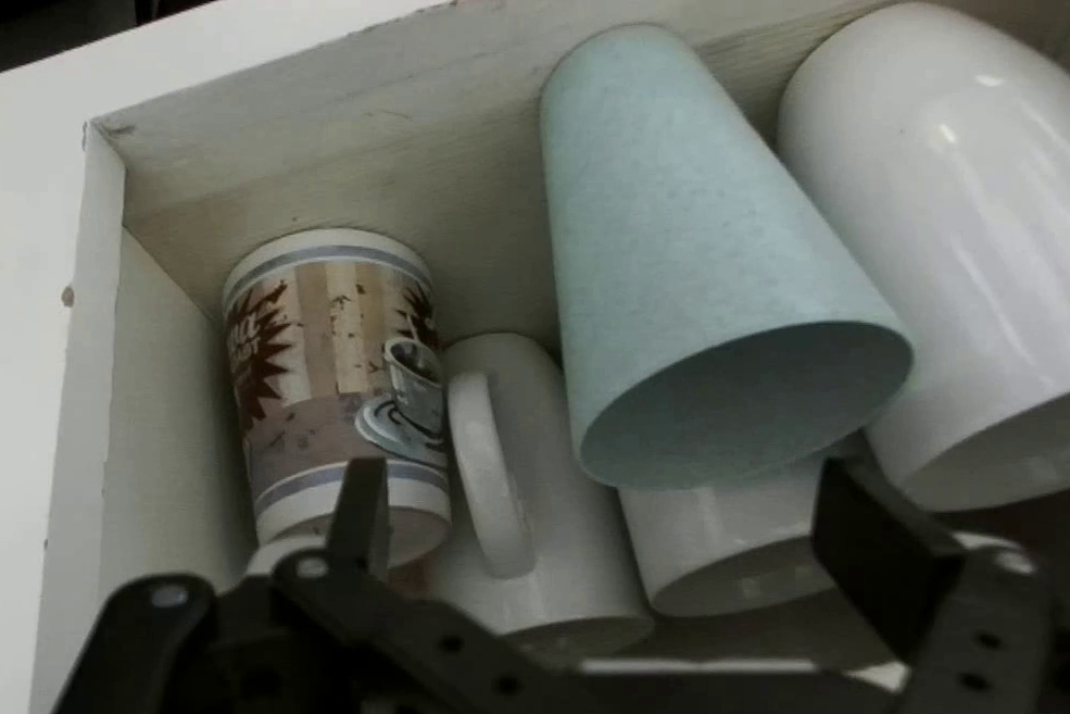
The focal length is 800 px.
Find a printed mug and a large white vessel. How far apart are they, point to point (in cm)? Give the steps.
Printed mug: at (338, 380), depth ≈ 27.1 cm
Large white vessel: at (969, 216), depth ≈ 20.9 cm
Offset in the image plane ≈ 17.9 cm
Depth offset = 27.1 - 20.9 = 6.2 cm
Distance = √(offset in the image plane² + depth offset²) = √(17.9² + 6.2²) = 18.9 cm
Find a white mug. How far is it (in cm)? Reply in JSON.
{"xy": [546, 488], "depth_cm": 31.3}
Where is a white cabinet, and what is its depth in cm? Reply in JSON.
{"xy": [24, 272], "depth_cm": 22.3}
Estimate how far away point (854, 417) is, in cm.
21.2
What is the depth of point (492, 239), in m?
0.326
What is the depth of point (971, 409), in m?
0.194
